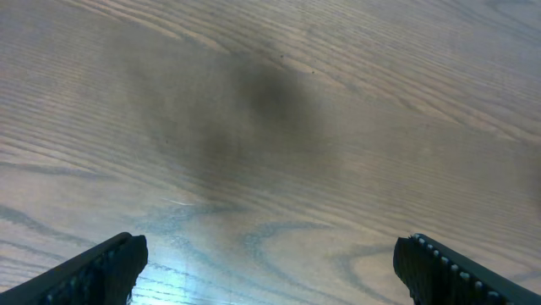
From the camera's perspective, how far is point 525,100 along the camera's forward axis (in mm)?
434

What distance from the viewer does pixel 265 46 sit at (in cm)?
36.0

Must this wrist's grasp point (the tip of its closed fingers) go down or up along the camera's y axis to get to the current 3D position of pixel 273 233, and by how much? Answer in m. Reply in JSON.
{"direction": "down", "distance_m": 0.056}

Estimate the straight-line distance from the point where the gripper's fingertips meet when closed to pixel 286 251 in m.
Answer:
0.226

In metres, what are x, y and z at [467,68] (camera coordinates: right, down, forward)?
(0.305, -0.132, 0.424)

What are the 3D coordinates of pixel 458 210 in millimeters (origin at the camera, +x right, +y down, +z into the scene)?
(249, 77, 364)

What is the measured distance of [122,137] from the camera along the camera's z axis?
298mm

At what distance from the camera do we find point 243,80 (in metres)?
0.343

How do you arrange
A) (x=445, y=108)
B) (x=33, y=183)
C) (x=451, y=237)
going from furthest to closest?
(x=445, y=108), (x=451, y=237), (x=33, y=183)

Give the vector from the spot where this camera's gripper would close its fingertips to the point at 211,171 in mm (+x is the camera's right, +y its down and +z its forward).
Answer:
(-68, -13, 215)

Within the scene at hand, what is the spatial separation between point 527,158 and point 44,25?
0.666 m

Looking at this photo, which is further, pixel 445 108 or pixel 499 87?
pixel 499 87

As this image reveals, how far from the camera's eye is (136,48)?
324 mm

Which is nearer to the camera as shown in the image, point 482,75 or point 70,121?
point 70,121

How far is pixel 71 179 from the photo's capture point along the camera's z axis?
11.01 inches

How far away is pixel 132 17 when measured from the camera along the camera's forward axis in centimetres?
33.2

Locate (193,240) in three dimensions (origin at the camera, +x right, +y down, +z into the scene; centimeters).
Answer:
(-8.4, 9.2, 29.1)

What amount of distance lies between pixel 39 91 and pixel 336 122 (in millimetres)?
341

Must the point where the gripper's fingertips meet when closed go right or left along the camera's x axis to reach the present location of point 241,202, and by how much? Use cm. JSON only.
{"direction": "left", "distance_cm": 3.4}

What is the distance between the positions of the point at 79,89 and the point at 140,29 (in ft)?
0.329

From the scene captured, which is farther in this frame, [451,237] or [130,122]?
[451,237]

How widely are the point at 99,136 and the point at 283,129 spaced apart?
0.206 meters

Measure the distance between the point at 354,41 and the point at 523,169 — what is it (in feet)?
1.028

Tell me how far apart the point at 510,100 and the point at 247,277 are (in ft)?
1.560

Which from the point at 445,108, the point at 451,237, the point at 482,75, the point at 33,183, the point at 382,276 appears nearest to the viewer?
the point at 33,183

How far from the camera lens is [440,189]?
0.366 meters

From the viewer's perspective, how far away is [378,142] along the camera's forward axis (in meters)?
0.362
